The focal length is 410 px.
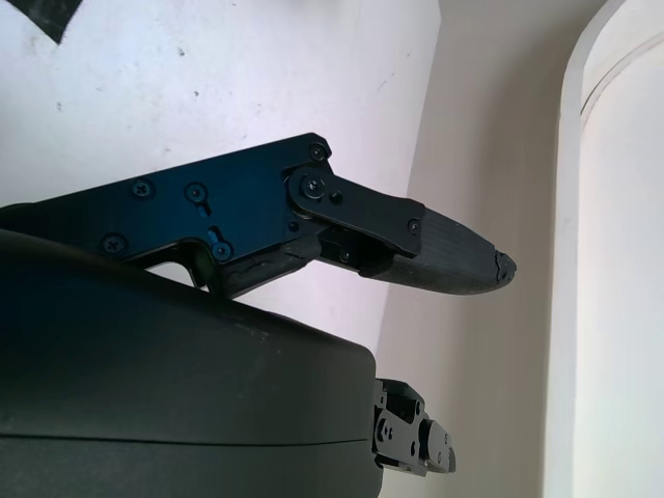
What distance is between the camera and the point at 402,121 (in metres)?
0.702

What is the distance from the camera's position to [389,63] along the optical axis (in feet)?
2.055

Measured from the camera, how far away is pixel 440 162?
2.630 ft

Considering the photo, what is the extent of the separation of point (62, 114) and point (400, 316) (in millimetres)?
544

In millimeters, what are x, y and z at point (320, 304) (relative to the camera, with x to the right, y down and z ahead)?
(-23, 59, 444)

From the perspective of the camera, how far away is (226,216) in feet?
0.272

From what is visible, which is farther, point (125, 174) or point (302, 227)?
point (125, 174)

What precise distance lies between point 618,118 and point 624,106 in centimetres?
3.7

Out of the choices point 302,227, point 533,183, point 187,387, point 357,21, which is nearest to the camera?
point 187,387

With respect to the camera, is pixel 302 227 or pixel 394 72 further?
pixel 394 72

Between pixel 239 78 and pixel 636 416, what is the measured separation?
2.424 feet

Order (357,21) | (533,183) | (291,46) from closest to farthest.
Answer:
(291,46), (357,21), (533,183)

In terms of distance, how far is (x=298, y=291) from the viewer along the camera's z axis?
0.402 metres

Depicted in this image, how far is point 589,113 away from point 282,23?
82.2 centimetres

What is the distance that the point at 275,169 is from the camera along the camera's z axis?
9.0 centimetres

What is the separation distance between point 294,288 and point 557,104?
2.464 ft

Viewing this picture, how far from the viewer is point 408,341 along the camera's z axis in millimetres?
647

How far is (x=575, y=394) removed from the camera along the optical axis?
555 millimetres

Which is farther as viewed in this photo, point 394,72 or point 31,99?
point 394,72

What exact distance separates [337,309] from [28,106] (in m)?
0.357

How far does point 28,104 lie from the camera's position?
0.184 metres

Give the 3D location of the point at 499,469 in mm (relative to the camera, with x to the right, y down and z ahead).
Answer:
(229, 316, 583)

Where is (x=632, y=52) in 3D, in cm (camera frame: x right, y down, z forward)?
(67.4, -45.8, 93.5)
